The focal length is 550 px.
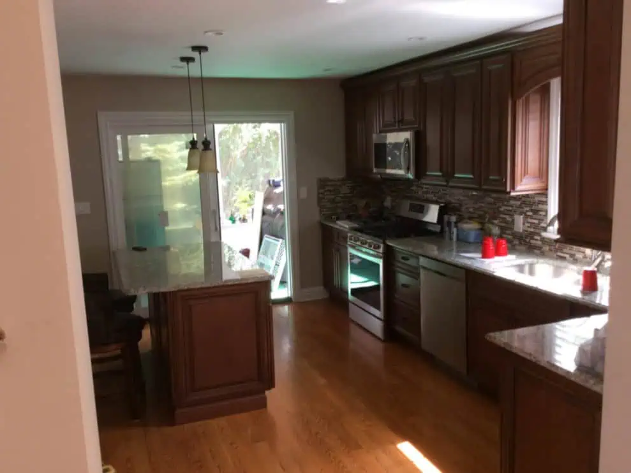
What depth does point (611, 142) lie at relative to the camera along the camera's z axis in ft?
5.28

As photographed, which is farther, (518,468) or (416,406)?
(416,406)

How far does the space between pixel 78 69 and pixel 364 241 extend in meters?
2.77

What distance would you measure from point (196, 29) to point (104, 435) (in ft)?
7.92

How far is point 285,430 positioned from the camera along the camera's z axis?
3252 mm

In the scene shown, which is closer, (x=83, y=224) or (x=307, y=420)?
(x=307, y=420)

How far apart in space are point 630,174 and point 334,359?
359cm

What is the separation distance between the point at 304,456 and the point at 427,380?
4.11ft

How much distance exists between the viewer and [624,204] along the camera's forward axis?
923mm

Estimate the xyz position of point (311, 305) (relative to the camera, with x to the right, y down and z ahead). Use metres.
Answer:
(-0.05, 0.72, 5.77)

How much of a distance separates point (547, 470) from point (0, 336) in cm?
182

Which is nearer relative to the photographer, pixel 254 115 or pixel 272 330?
pixel 272 330

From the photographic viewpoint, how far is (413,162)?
4.51 m

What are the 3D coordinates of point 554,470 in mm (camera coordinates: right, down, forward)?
(837, 822, 1940)

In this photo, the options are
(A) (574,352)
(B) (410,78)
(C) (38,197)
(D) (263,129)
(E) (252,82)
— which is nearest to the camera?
(C) (38,197)

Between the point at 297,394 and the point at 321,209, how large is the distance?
8.41 feet

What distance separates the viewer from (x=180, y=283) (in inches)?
126

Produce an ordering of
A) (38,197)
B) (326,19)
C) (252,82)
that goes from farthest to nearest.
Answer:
(252,82), (326,19), (38,197)

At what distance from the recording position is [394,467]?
283 centimetres

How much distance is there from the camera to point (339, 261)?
548 centimetres

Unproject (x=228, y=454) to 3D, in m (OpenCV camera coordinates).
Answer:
(-0.48, 1.19, 3.01)

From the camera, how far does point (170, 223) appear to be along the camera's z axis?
17.7 feet

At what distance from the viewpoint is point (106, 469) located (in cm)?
160
